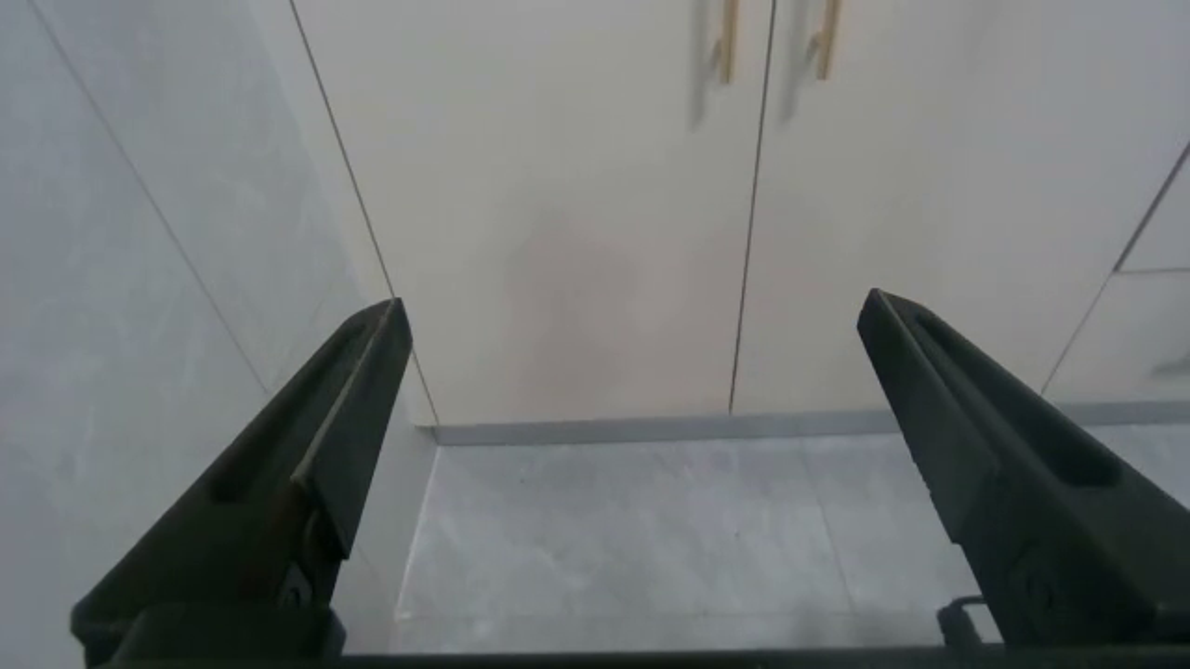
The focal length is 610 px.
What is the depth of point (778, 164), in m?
0.567
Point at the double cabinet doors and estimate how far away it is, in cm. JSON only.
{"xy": [558, 222], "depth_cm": 60.3}
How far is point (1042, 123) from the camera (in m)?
0.546
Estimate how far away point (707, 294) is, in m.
0.664
